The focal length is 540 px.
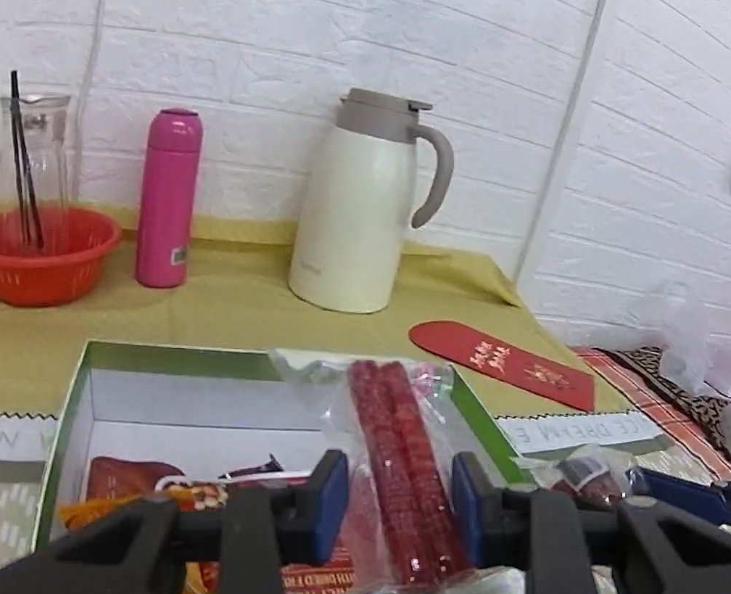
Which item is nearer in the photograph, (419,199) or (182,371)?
(182,371)

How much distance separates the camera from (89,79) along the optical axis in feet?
1.817

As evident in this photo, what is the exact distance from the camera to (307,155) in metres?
0.685

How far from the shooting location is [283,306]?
0.630 metres

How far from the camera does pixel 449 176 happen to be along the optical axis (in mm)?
584

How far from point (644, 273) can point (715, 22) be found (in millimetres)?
528

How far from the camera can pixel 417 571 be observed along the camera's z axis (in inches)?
5.08

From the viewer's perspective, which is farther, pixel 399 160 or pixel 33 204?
pixel 399 160

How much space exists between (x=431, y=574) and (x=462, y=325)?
1.857 feet

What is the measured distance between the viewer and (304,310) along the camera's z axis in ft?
2.069

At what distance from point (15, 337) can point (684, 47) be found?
106.5 cm

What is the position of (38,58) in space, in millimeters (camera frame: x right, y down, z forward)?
(-398, -291, 518)

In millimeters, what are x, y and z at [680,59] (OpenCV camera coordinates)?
(546, -435, 774)

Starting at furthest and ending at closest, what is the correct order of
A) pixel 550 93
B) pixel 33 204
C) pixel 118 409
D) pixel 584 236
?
pixel 584 236 → pixel 550 93 → pixel 33 204 → pixel 118 409

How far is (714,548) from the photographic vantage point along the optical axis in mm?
70

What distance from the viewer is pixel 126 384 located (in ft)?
1.168

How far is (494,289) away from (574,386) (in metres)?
0.251

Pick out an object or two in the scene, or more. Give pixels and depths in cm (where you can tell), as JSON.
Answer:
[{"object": "pink bottle", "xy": [168, 209], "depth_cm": 56.9}, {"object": "red envelope", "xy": [505, 365], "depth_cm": 60.3}, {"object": "white thermos jug", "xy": [360, 205], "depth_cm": 60.9}, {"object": "glass jug", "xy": [51, 175]}, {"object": "green box", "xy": [70, 408], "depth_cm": 28.0}]
